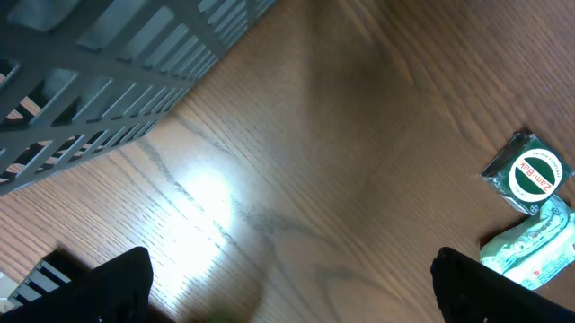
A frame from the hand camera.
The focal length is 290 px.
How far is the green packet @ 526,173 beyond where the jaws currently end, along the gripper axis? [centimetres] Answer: 19.2 cm
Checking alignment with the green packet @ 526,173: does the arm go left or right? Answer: right
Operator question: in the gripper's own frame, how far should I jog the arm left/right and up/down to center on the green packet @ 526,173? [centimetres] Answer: 24.4 cm to the right and 6.9 cm down
